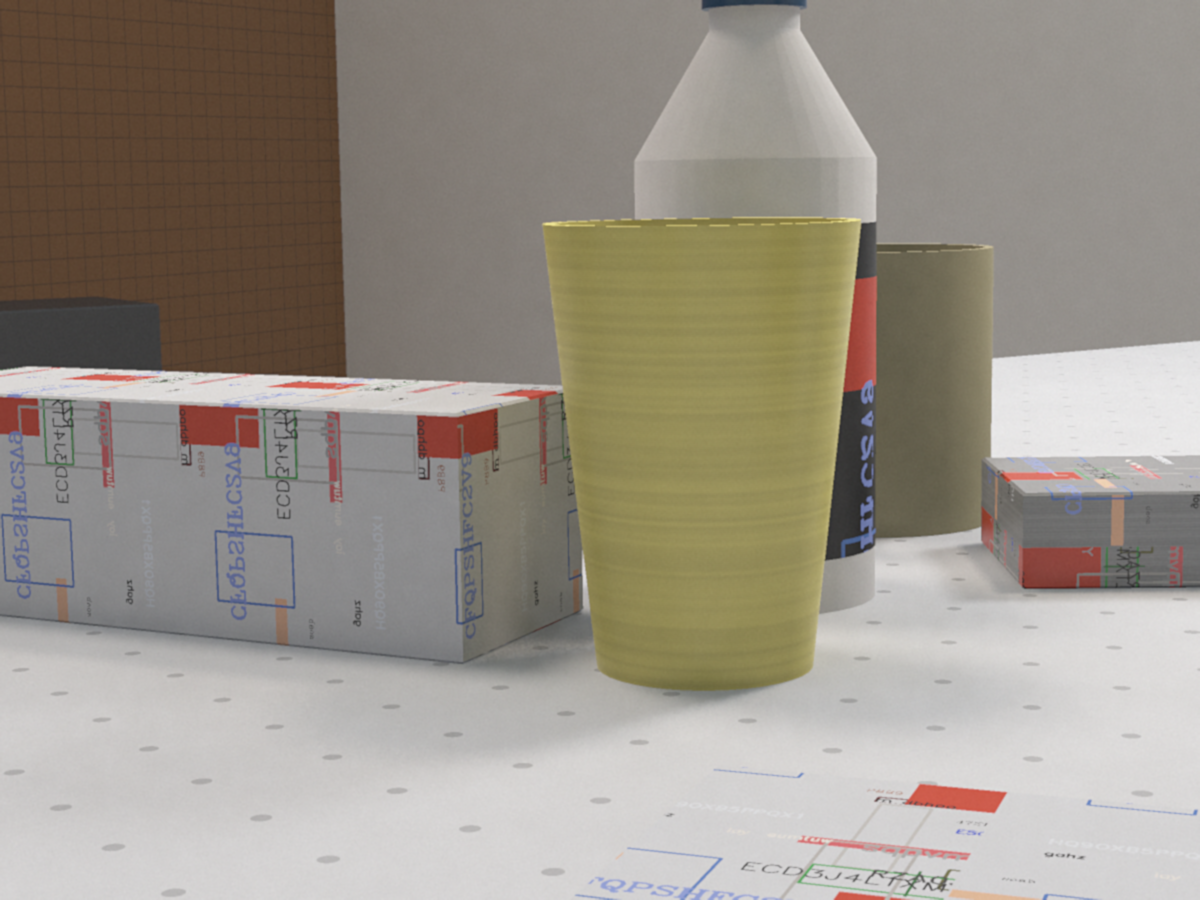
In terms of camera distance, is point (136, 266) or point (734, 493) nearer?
point (734, 493)

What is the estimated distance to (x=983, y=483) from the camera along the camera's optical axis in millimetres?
669

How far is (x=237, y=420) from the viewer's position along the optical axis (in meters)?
0.539

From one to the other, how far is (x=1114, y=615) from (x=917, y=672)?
8.9 cm

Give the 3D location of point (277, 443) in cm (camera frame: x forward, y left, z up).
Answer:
(53.4, 8.5, 0.2)

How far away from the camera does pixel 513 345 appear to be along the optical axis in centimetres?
476.5

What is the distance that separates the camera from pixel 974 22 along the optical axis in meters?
4.106

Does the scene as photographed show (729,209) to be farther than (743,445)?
Yes

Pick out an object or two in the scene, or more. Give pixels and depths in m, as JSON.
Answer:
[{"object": "cup", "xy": [703, 436], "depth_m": 0.474}]

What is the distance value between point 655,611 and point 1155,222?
12.067 ft

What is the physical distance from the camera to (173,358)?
14.710 ft

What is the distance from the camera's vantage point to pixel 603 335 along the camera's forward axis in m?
0.477

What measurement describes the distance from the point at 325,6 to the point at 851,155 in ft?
14.702

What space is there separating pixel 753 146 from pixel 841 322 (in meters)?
0.085

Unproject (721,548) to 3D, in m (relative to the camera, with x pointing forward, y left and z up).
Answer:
(0.480, -0.029, -0.023)

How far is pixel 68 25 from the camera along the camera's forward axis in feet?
13.645

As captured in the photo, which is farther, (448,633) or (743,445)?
(448,633)

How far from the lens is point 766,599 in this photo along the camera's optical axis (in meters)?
0.487
